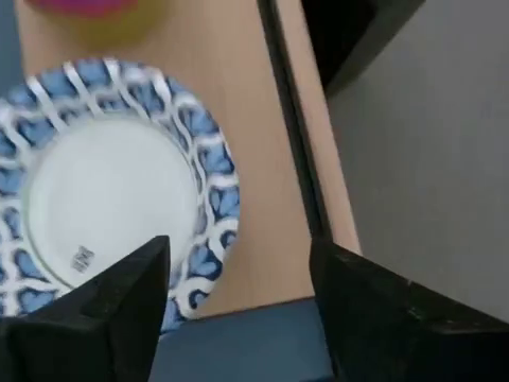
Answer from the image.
(1) Would the top bowl located at (x=95, y=191) remain out ahead of the end effector after it moves 20 cm forward? Format: JSON
Solution: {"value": false}
(2) What direction, left or right, puts the gripper in line with the top bowl located at (x=95, y=191)? Format: JSON
Solution: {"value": "left"}
